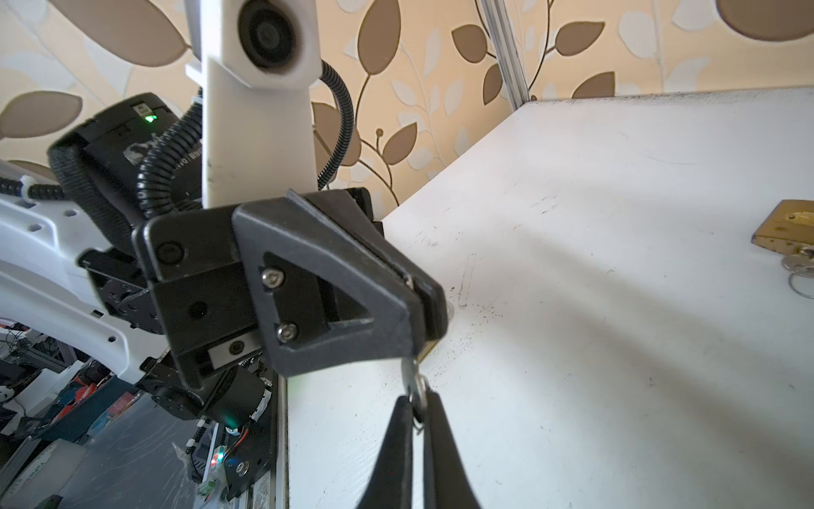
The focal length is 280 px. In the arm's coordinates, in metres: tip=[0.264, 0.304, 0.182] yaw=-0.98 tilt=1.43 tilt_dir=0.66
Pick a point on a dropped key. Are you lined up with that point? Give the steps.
Dropped key: pixel (410, 374)
Going straight down, the gripper lands at: (414, 409)
Gap right in the picture ≈ 0.004 m
Gap up in the picture ≈ 0.004 m
Picture right, in the arm's axes = (cos(yaw), sin(yaw)) = (cos(-0.98), sin(-0.98)) = (0.557, -0.830)
Picture up, in the arm's axes = (-sin(yaw), cos(yaw)) = (0.830, 0.557)
Move = gap right × picture right + gap up × picture up = 0.004 × (0.557, -0.830) + 0.004 × (0.830, 0.557) = (0.006, -0.001) m
New position = tip + move = (0.264, 0.304) + (0.006, -0.001) = (0.270, 0.303) m
Distance to move = √(0.006² + (-0.001)²) = 0.006 m
Lined up (within 0.02 m)? 0.006 < 0.02, so yes
